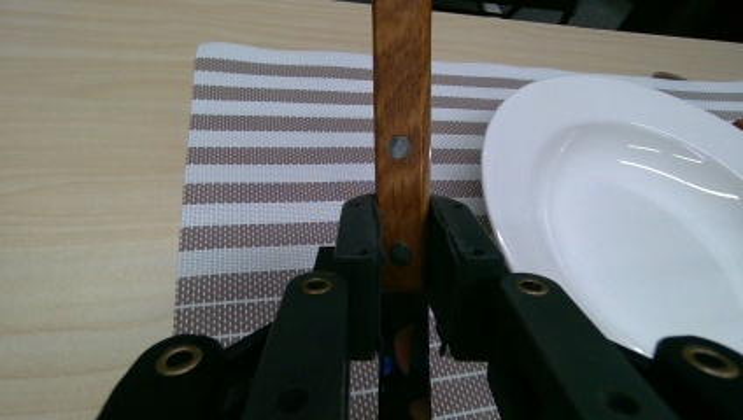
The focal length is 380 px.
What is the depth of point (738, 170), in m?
0.211
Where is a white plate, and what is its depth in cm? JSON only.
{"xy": [612, 161], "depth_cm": 21.8}
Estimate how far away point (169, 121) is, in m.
0.190
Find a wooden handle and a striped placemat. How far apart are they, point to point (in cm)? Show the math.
Wooden handle: pixel (400, 18), depth ~ 8.8 cm
Striped placemat: pixel (279, 163), depth ~ 18.8 cm
Gap in the image plane ~ 5.6 cm
Depth gap = 18.8 - 8.8 = 10.0 cm
Distance = sqrt(gap in the image plane**2 + depth gap**2) = sqrt(5.6**2 + 10.0**2) = 11.5 cm
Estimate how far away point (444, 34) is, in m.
0.290
